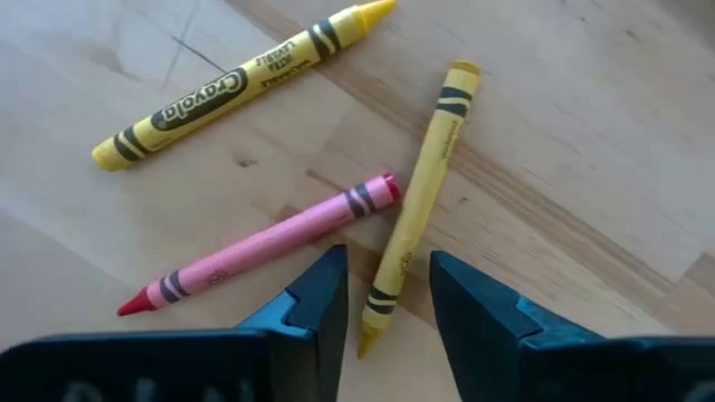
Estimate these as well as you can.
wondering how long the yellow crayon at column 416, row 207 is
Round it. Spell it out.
four inches
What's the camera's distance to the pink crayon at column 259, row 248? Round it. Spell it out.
four inches
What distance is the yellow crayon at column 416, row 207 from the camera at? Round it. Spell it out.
four inches
